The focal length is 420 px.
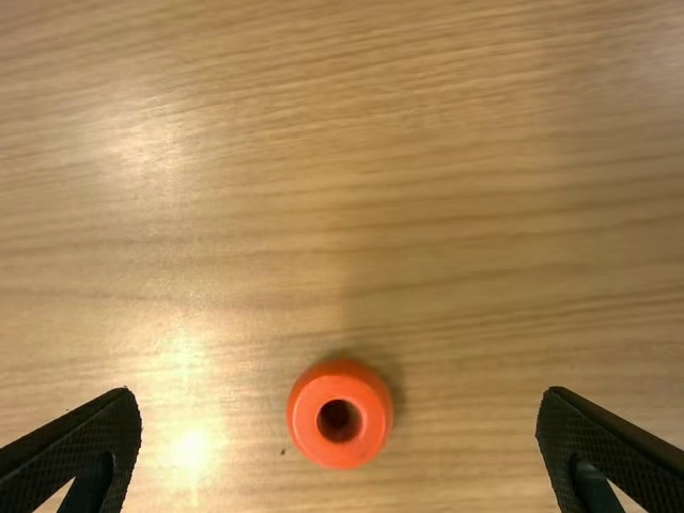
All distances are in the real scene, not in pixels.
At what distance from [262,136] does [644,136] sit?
0.165m

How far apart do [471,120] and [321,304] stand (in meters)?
0.104

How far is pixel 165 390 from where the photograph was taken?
18.8cm

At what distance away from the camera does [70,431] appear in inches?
2.83

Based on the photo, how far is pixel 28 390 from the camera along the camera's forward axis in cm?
19.4

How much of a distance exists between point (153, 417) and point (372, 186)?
145 mm

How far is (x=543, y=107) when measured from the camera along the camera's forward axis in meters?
0.177

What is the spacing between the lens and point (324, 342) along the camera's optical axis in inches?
7.21

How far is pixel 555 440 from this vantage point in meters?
0.086

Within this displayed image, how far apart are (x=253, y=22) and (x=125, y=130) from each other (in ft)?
0.254

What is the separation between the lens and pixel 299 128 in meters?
0.185

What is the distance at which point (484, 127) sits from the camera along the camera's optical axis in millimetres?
179

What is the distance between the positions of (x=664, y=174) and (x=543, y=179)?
1.96 inches

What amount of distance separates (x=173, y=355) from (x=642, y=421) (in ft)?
0.673

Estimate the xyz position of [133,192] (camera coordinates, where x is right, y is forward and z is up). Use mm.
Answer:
(-93, 191, 30)

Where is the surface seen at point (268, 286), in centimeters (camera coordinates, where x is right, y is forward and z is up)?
(-3.0, 18.6, -1.3)

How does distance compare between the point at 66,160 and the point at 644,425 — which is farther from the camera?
the point at 66,160

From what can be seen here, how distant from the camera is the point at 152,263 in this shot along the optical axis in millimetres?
190

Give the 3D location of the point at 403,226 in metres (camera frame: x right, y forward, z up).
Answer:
(0.030, 0.181, 0.014)
